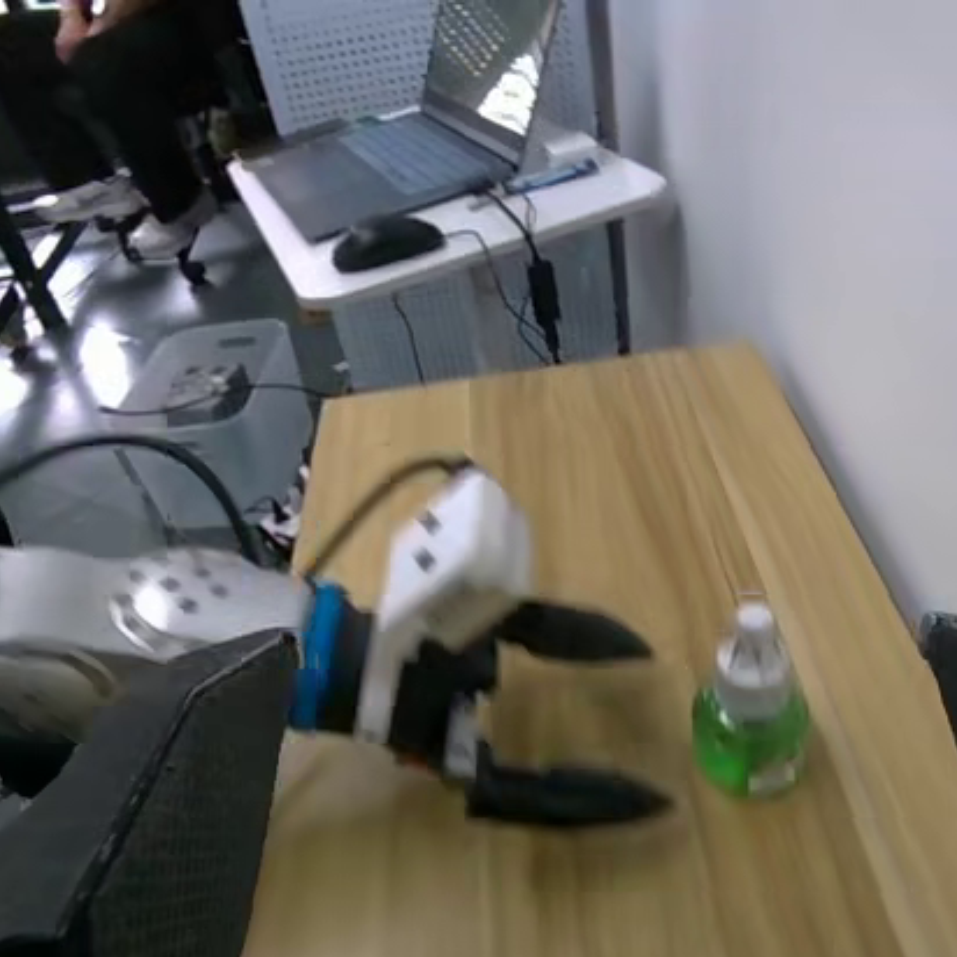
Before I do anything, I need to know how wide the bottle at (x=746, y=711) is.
That'd be about 4.0 cm.

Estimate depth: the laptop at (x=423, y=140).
I'd say 110.7 cm.

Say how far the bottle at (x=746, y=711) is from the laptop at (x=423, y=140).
It's about 99.5 cm.

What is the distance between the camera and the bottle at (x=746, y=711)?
Approximately 32.7 cm.

